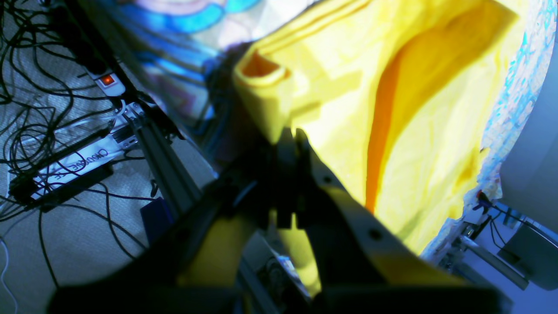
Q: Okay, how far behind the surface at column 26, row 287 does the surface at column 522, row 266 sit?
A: about 576 mm
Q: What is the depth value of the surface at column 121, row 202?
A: about 824 mm
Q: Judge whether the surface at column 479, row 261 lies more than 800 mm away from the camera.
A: yes
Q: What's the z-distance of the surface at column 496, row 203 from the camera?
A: about 973 mm
